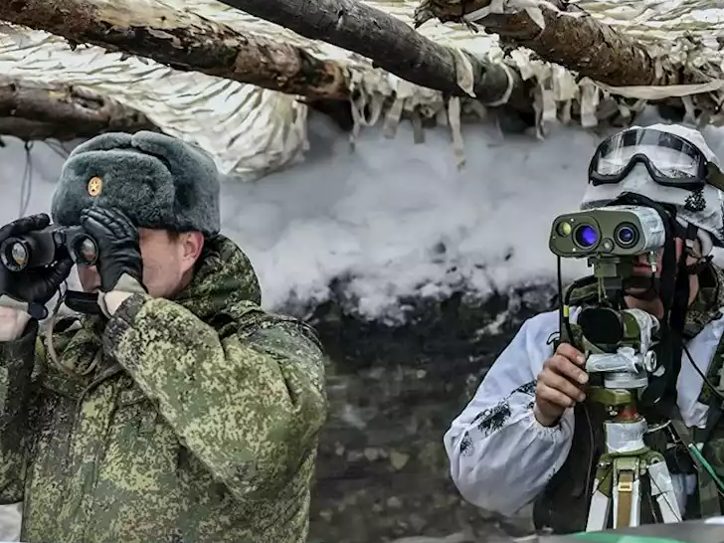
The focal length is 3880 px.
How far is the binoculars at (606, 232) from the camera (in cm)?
565.4
